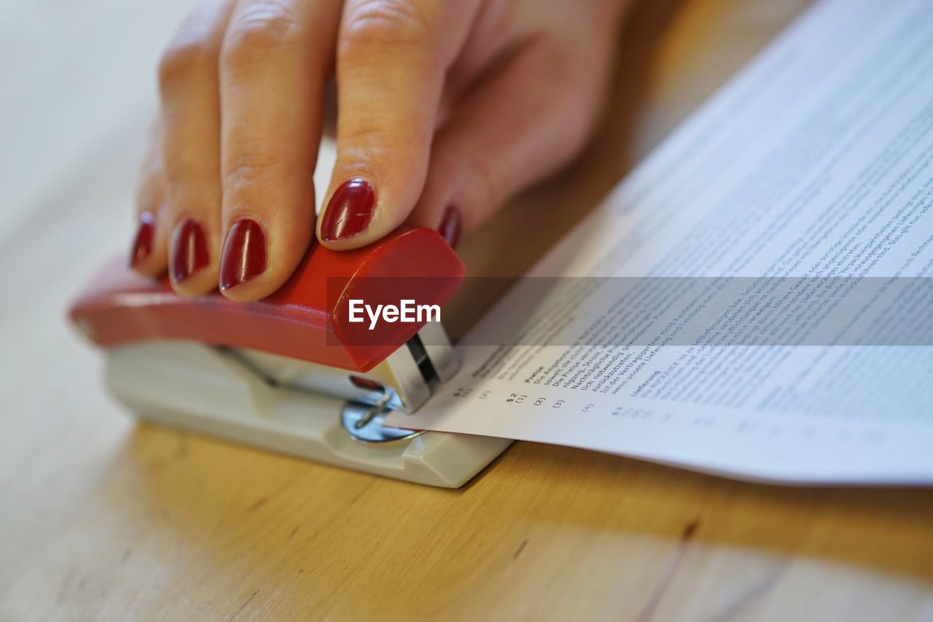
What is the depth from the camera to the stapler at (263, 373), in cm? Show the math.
Edges: (69, 321), (463, 279)
Actual span parallel to the image plane ≈ 6.9 cm
Span in pixels = √((463 − 69)² + (321 − 279)²) = 396 px
Focal length ≈ 1840 px
Distance = focal length × actual span / span in pixels = 1840 × 6.9 / 396 = 32.1 cm
